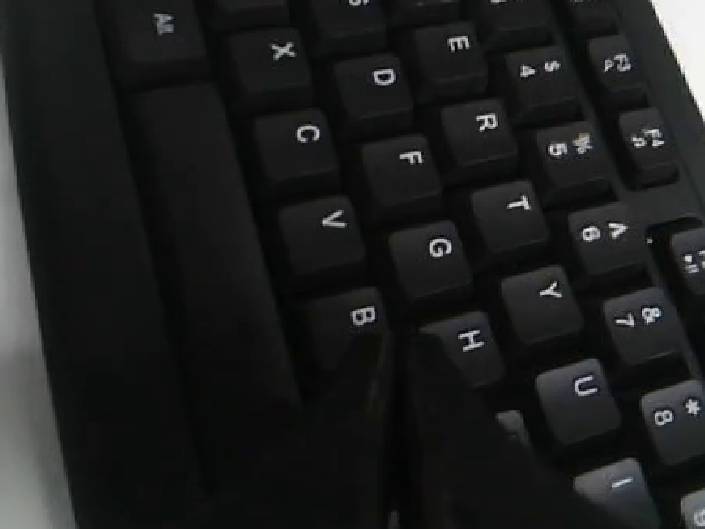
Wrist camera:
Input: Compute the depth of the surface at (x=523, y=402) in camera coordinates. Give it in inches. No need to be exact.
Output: Its depth is about 6 in.
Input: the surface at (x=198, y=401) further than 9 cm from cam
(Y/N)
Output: Y.
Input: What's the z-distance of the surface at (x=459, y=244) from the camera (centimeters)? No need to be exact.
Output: Estimated at 15 cm.
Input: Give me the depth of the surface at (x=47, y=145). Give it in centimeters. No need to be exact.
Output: About 15 cm.
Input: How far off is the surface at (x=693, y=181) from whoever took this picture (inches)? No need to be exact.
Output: Around 7 in.
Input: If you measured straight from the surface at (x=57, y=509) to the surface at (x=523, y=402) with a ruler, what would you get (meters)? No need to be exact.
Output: The distance is about 0.09 m.
